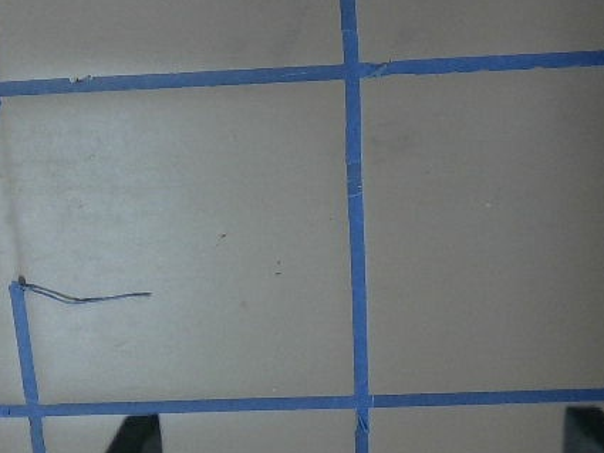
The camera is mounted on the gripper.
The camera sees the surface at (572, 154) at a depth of 44.2 centimetres.
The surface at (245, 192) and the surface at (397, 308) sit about 13.6 centimetres from each other.
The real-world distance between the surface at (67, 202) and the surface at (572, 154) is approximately 34.9 centimetres.
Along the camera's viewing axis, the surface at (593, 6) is 41.7 centimetres out.
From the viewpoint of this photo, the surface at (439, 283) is 46.9 centimetres away.
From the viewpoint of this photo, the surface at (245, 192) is 45.8 centimetres away.
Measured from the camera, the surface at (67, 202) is 46.6 centimetres away.
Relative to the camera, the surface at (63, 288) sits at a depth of 48.2 centimetres.
